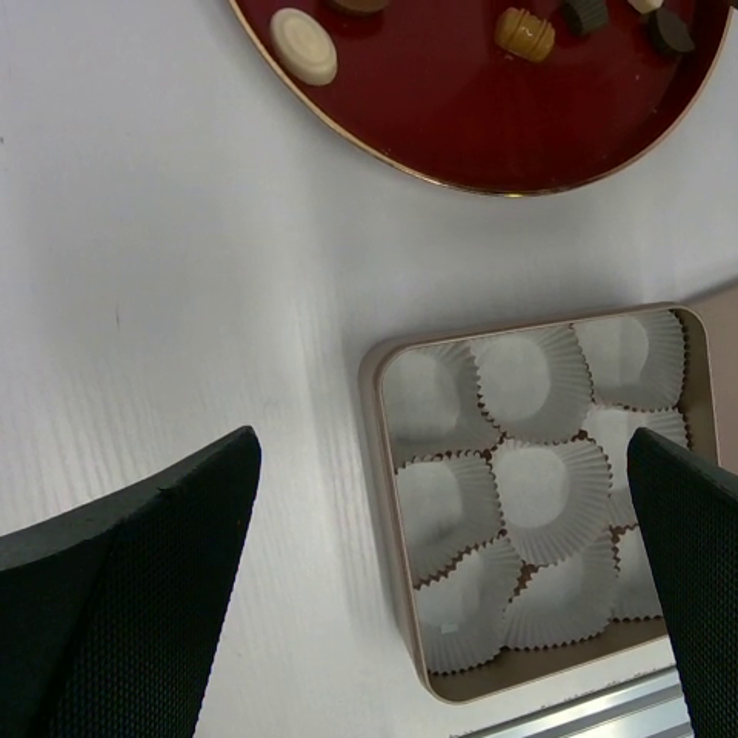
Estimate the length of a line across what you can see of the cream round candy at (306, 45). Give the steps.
True span ~ 2.7 cm
Edges: (280, 59), (328, 35)
Apparent span = sqrt((328 - 280)**2 + (59 - 35)**2) = 54 px
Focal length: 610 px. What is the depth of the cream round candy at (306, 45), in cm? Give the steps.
Depth = focal length * true span / apparent span = 610 * 2.7 / 54 = 30.5 cm
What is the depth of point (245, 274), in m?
0.31
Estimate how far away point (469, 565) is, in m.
0.34
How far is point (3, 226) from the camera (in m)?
0.28
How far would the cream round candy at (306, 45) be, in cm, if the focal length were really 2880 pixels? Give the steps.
Depth = focal length * true span / apparent span = 2880 * 2.7 / 54 = 144.0 cm
